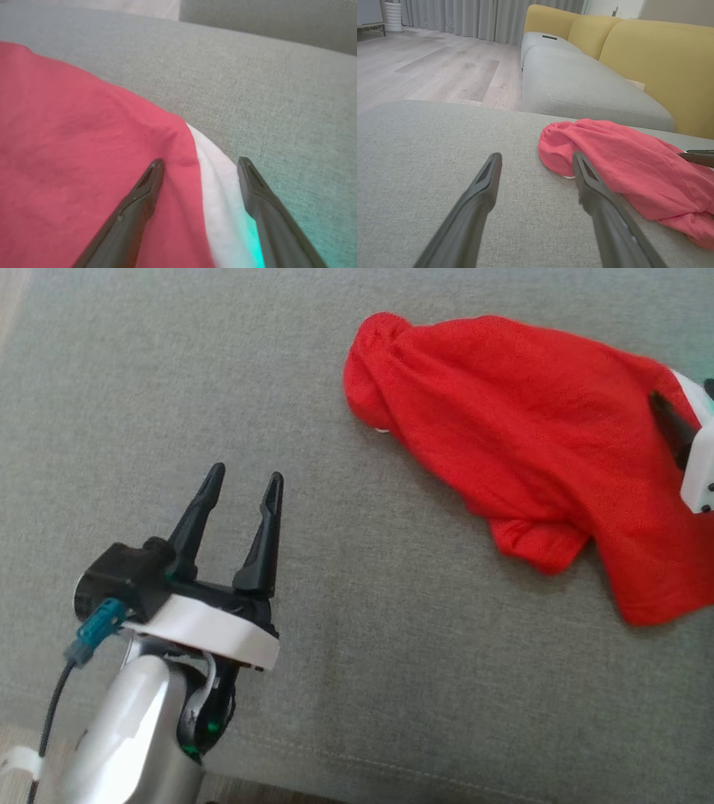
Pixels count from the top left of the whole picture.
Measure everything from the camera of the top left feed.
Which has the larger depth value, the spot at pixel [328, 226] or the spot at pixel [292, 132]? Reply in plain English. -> That's the spot at pixel [292, 132].
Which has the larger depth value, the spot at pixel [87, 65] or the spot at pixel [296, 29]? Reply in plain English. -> That's the spot at pixel [296, 29].
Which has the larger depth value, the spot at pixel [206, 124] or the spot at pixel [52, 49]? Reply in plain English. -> That's the spot at pixel [52, 49].
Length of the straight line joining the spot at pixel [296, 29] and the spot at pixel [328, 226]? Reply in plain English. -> 33.6 centimetres
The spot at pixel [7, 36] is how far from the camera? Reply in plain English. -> I'd say 27.6 centimetres.
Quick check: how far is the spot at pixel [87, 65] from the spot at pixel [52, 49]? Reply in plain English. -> 6.9 centimetres or so.
